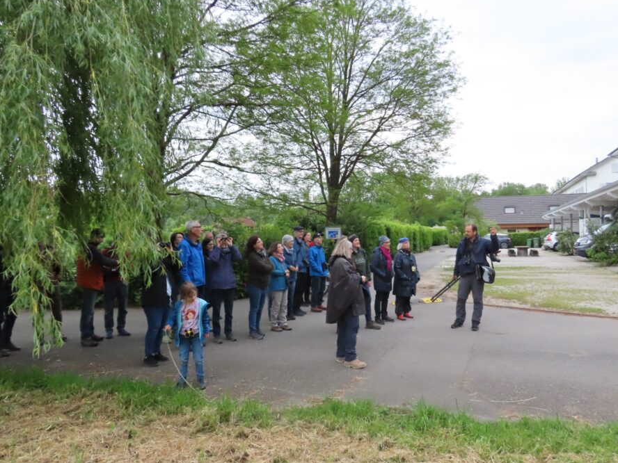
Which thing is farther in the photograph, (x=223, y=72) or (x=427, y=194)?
(x=427, y=194)

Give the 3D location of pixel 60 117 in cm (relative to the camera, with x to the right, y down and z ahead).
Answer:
(-238, -110, 454)

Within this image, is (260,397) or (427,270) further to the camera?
(427,270)

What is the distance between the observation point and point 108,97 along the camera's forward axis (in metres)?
4.24

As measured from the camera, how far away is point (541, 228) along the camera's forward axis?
197 ft

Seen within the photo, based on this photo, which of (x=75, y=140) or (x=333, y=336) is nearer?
(x=75, y=140)

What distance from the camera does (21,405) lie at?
4606 millimetres

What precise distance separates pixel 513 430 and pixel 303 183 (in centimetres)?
1197

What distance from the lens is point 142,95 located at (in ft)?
14.3

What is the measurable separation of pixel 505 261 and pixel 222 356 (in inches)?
816

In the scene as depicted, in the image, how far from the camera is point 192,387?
16.2 ft

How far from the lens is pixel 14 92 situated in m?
3.79

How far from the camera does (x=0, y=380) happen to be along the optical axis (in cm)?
520

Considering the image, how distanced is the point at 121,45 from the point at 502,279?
45.6 ft

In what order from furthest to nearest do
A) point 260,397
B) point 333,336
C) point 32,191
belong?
point 333,336, point 260,397, point 32,191

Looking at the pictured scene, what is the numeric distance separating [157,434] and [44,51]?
3408 millimetres

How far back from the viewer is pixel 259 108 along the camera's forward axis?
9960mm

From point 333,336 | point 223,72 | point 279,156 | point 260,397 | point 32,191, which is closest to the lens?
point 32,191

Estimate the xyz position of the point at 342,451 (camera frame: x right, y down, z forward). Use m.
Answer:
(0.26, 1.67, 3.53)

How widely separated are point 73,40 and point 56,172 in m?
1.20

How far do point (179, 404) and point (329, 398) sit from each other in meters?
1.42

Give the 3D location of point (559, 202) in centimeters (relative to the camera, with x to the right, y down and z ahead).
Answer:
(3273, -378, 5997)

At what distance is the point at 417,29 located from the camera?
1586 centimetres
